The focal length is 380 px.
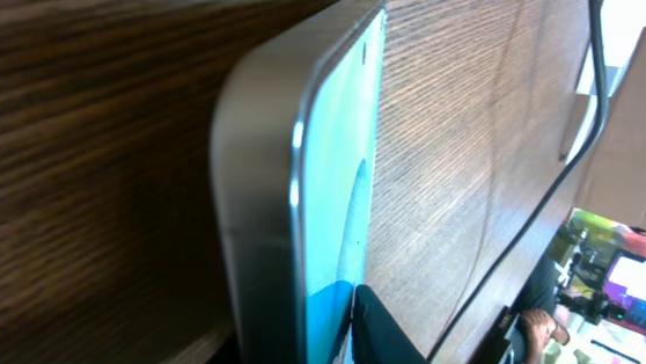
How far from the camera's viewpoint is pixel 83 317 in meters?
0.065

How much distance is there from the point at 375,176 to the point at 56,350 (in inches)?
3.59

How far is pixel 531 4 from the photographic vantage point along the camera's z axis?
6.85 inches

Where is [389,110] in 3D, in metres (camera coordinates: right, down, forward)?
(0.020, -0.022, 0.115)

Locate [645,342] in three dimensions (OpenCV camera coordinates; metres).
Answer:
(1.830, 0.909, 2.158)

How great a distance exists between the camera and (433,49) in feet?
0.399

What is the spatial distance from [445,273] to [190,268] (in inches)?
7.31

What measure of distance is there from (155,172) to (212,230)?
0.065ft

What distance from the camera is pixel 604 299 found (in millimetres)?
1761

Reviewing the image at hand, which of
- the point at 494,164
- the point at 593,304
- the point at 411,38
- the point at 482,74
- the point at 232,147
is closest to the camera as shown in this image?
the point at 232,147

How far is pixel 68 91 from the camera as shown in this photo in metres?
0.051

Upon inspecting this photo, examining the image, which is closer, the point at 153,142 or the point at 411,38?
the point at 153,142

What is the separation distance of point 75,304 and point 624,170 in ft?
2.714

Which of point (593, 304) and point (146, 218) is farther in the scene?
point (593, 304)

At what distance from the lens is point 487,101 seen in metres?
0.177

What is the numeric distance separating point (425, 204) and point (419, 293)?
67 millimetres

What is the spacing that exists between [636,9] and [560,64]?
0.070 metres

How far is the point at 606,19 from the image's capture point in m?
0.276

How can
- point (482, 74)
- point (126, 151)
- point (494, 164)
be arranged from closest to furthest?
1. point (126, 151)
2. point (482, 74)
3. point (494, 164)

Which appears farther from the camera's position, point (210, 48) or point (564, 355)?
point (564, 355)

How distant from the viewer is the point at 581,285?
189.9 centimetres

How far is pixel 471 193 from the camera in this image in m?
0.211

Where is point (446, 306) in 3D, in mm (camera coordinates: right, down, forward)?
(87, 87, 266)
